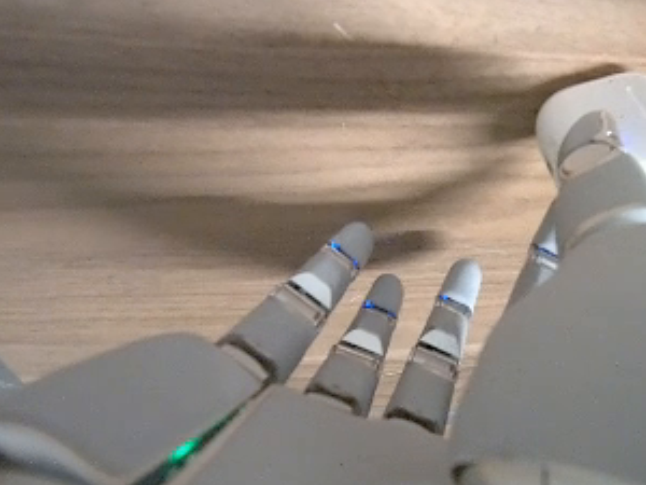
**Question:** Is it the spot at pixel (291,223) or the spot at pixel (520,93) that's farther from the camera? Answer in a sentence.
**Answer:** The spot at pixel (291,223) is farther.

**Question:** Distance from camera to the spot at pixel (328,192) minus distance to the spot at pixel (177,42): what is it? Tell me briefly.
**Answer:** Around 1.3in deeper.

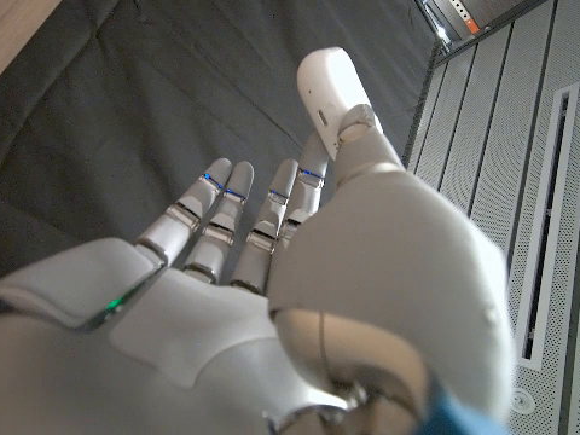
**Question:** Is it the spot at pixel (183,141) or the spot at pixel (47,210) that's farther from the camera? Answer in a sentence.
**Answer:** The spot at pixel (183,141) is farther.

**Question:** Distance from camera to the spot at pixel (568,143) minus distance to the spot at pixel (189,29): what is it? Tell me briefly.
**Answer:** Around 29.5in deeper.

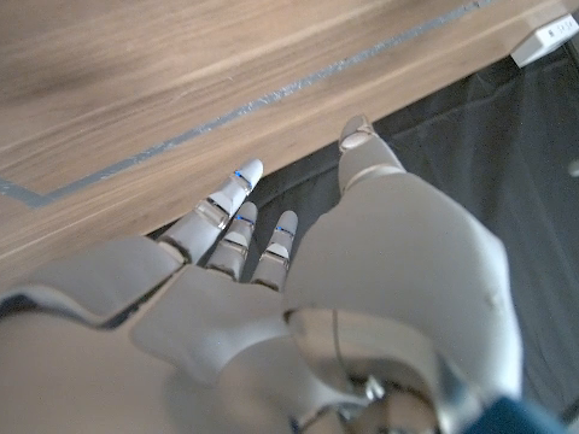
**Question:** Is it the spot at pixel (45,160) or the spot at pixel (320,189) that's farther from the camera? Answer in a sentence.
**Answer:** The spot at pixel (320,189) is farther.

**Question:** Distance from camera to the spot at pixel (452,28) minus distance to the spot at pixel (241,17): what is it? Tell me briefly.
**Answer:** Around 9.1in deeper.

